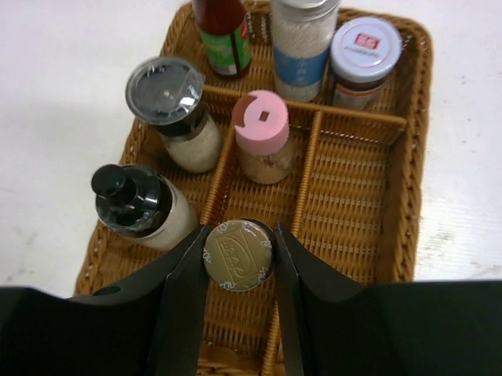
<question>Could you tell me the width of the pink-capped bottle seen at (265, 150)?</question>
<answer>4.6 cm</answer>
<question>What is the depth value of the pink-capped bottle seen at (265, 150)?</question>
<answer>27.1 cm</answer>
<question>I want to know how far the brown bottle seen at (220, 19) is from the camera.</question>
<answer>29.8 cm</answer>
